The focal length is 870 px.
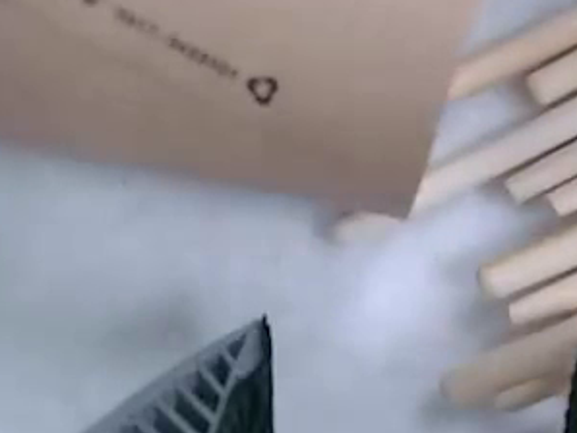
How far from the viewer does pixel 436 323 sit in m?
0.15

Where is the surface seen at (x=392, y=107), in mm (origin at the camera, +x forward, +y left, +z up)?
(108, -13, 14)

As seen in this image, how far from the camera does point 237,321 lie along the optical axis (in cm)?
15.0

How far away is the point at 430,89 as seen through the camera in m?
0.11

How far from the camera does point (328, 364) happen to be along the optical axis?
0.15 meters

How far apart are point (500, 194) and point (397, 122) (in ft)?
0.15

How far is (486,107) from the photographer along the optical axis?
5.76 inches

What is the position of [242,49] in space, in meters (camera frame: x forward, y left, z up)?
(0.108, 0.006, 0.021)

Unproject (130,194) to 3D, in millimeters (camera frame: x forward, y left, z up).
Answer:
(156, 28, 4)

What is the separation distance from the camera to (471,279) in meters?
0.15

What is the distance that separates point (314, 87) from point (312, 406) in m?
0.06

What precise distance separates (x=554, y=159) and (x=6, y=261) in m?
0.10

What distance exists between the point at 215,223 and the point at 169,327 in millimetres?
20

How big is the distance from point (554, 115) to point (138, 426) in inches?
3.28

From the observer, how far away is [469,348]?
0.15 meters

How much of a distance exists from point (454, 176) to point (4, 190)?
3.16 inches

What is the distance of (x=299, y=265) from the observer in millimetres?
150

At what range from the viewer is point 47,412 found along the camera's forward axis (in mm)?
153
